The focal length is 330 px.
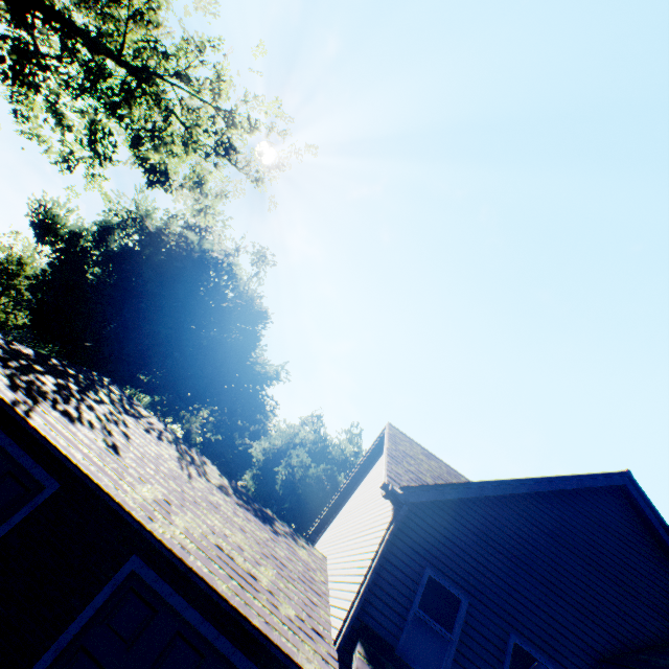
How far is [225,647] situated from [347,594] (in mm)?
2519

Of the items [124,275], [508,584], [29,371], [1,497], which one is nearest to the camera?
[1,497]

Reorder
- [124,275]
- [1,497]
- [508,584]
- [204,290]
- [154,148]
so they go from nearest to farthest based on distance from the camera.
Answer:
1. [1,497]
2. [508,584]
3. [154,148]
4. [124,275]
5. [204,290]

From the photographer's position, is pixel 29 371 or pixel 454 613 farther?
pixel 454 613

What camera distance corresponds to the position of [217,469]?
11805 mm

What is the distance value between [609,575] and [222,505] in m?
9.66

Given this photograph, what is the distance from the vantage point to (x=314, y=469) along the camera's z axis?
124 ft

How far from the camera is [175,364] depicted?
124 feet

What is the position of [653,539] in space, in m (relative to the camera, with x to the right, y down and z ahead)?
(8.41, 5.41, 8.80)

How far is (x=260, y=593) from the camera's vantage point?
6004 millimetres

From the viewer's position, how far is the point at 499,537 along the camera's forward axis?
7.92 m

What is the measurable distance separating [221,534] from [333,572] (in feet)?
12.9

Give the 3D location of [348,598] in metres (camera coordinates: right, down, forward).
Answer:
(0.29, 5.41, 6.86)

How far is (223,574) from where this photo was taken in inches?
224

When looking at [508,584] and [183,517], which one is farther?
[508,584]

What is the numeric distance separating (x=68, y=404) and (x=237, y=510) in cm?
502

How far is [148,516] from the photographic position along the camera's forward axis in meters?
5.72

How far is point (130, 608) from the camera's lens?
5.82 metres

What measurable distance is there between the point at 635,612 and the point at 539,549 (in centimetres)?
237

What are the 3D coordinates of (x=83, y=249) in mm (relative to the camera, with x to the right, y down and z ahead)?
(-21537, -7298, 28656)

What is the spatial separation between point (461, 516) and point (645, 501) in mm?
5308

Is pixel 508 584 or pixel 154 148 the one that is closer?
pixel 508 584

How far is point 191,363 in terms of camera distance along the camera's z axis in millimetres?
35562
